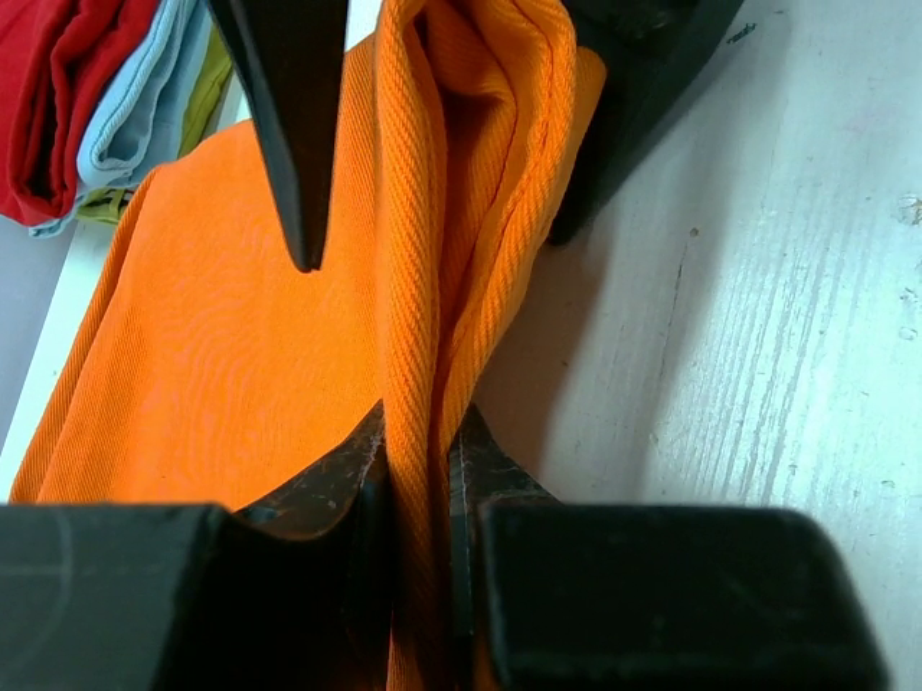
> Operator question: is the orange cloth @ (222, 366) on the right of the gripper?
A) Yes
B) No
B)
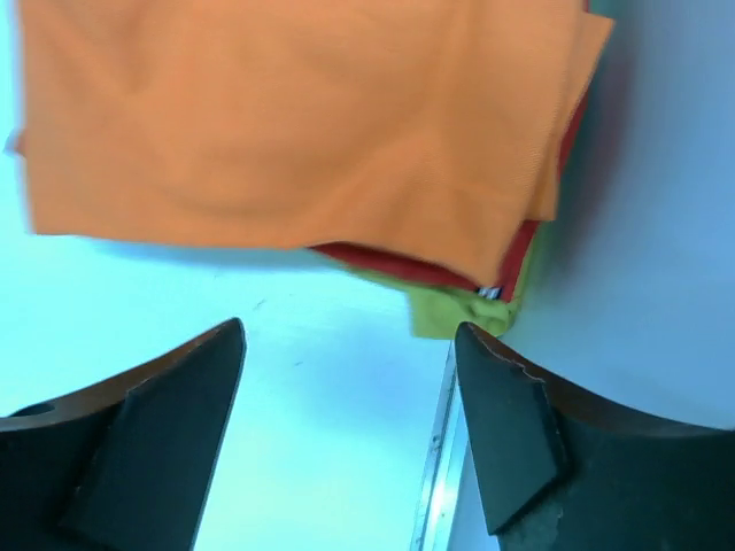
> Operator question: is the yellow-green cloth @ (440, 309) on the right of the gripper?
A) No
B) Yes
B)
